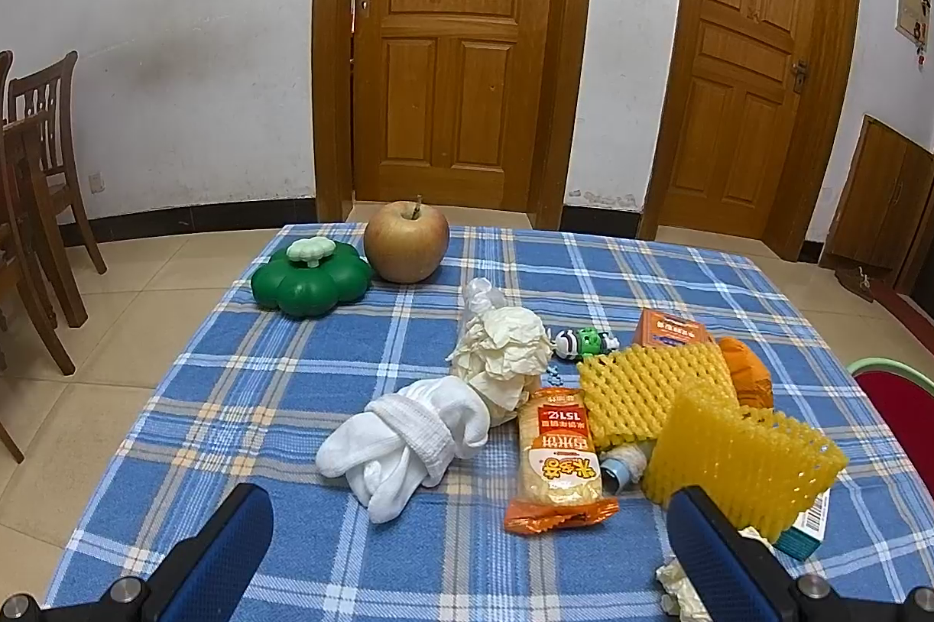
sensor-to-small toy at pixel <583, 342> distance - 12 inches
sensor-to-orange bag at pixel <747, 370> distance - 9 inches
sensor-to-green flower-shaped container at pixel <312, 279> distance - 13 inches
sensor-to-apple at pixel <407, 241> distance - 14 inches
sensor-to-orange box at pixel <675, 328> distance - 11 inches
sensor-to-orange snack wrapper at pixel <560, 459> distance - 9 inches
the apple at pixel <407, 241> measured width - 3 inches
camera depth of the blue plaid table at pixel <449, 612> - 7 inches
